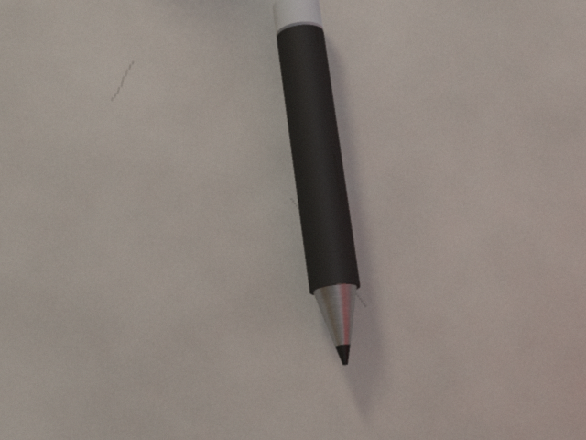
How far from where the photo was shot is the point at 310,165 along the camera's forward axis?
0.324m

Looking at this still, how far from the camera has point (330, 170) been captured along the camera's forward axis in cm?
32.4

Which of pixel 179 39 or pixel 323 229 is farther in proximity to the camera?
pixel 179 39

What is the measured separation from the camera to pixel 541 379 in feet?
1.071

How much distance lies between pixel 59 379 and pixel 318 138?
10.4cm

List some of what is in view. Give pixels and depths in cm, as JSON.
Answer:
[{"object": "marker", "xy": [318, 166], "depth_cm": 32.4}]

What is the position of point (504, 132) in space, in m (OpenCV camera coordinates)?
(0.068, -0.028, 0.349)

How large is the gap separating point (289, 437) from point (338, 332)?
34 mm

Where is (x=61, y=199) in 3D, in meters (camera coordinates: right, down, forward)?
(-0.071, -0.006, 0.330)

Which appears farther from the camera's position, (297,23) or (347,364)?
(297,23)

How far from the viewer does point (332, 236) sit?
1.043ft

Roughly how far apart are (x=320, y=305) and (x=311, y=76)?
0.071 meters

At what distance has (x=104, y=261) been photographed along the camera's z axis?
32.5cm

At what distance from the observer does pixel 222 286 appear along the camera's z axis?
0.326 m

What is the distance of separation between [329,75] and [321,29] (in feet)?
0.051

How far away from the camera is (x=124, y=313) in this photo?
321 mm

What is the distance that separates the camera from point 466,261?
335 mm
